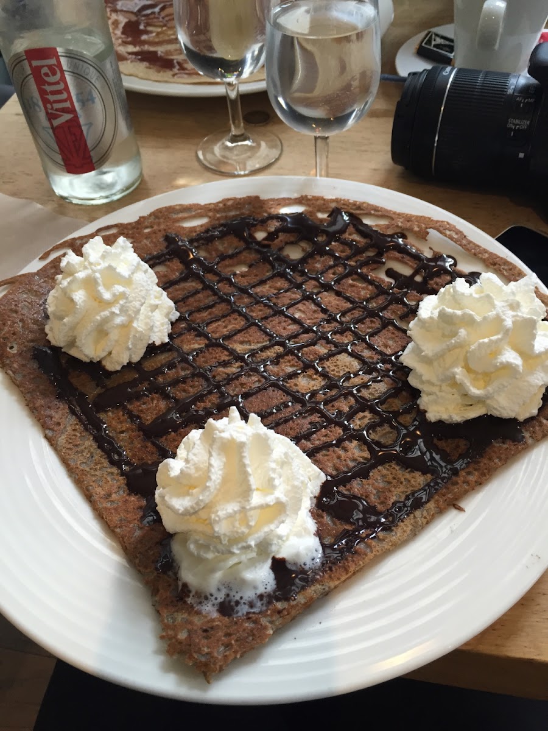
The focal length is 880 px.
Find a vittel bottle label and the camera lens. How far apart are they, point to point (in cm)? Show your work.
Vittel bottle label: at (69, 106), depth ~ 51.0 cm
Camera lens: at (466, 124), depth ~ 52.0 cm
Offset across the image ~ 23.3 cm
Depth offset = 52.0 - 51.0 = 1.0 cm
Total distance = sqrt(offset across the image**2 + depth offset**2) = sqrt(23.3**2 + 1.0**2) = 23.3 cm
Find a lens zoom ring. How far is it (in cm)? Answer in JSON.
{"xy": [470, 121], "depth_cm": 51.9}
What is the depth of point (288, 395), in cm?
44.5
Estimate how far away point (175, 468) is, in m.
0.38
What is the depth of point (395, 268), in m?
0.49
